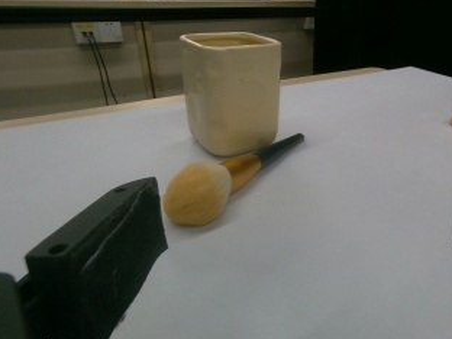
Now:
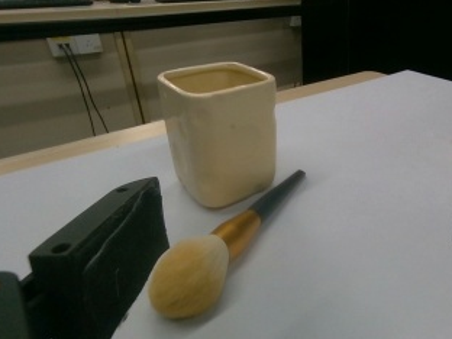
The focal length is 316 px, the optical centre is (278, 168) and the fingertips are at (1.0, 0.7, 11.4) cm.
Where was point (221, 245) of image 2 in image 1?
[226, 171]
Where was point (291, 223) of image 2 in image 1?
[288, 174]
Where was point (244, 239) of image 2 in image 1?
[245, 175]
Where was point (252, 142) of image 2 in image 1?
[258, 97]
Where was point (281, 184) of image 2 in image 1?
[283, 141]
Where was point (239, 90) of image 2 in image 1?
[250, 48]
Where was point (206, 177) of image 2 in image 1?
[216, 124]
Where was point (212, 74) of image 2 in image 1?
[226, 40]
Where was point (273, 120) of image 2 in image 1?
[277, 82]
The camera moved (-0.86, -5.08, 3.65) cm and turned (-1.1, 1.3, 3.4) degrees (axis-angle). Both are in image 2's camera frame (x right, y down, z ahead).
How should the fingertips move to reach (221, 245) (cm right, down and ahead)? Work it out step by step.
In image 1: (226, 171)
Lens distortion: small
Corrected for the turn = (226, 171) rotated by (1.1, -1.3, -3.4) degrees = (219, 168)
Parallax in y = 168 - 245 = -77 px
Pixels from centre = 168 - 168 = 0 px
Depth = (focal length * move down - pixels from centre * move ahead) / parallax = (316 * (-5.08) - 0 * 3.65) / (-77) = (-1605.28 - 0) / (-77) = -1605.28 / (-77) = 20.8 cm
Right of the camera = (x - centre x) * depth / focal length = (221 - 278) * 20.8 / 316 = -3.8 cm
Down from the camera = (y - centre y) * depth / focal length = (245 - 168) * 20.8 / 316 = 5.1 cm
Offset = (right, down, depth) - fingertips = (-3.8, 5.1, 20.8) - (1.0, 0.7, 11.4) = (-4.8, 4.4, 9.4) cm
Would closing now pinch that exact spot? no
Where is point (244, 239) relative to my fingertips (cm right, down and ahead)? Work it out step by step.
In image 1: (245, 175)
Lens distortion: small
Corrected for the turn = (245, 175) rotated by (1.1, -1.3, -3.4) degrees = (238, 171)
Parallax in y = 171 - 239 = -68 px
Pixels from centre = 171 - 168 = 3 px
Depth = (focal length * move down - pixels from centre * move ahead) / parallax = (316 * (-5.08) - 3 * 3.65) / (-68) = (-1605.28 - 10.95) / (-68) = -1616.23 / (-68) = 23.8 cm
Right of the camera = (x - centre x) * depth / focal length = (244 - 278) * 23.8 / 316 = -2.6 cm
Down from the camera = (y - centre y) * depth / focal length = (239 - 168) * 23.8 / 316 = 5.3 cm
Offset = (right, down, depth) - fingertips = (-2.6, 5.3, 23.8) - (1.0, 0.7, 11.4) = (-3.6, 4.6, 12.4) cm
Would closing now pinch that exact spot? no
